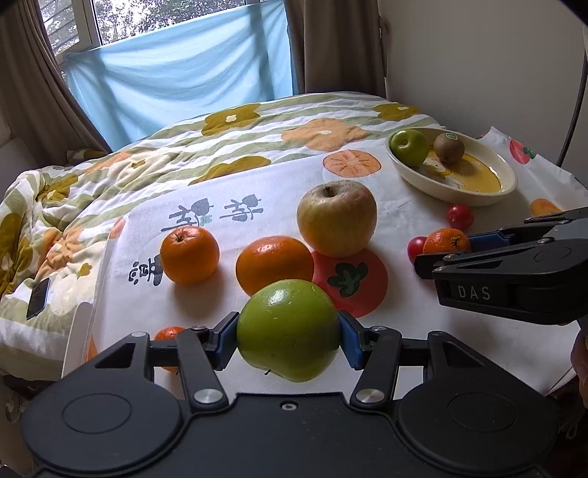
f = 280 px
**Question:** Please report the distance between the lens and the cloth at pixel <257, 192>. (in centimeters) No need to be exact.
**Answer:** It's 35 cm away.

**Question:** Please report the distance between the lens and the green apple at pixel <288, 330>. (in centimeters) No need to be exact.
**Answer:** It's 11 cm away.

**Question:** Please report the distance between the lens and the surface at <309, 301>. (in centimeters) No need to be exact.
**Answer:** It's 12 cm away.

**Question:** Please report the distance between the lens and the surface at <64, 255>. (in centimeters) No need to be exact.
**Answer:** It's 63 cm away.

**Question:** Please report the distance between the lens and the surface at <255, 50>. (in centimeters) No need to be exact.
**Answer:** It's 123 cm away.

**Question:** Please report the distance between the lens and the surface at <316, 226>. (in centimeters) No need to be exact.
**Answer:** It's 22 cm away.

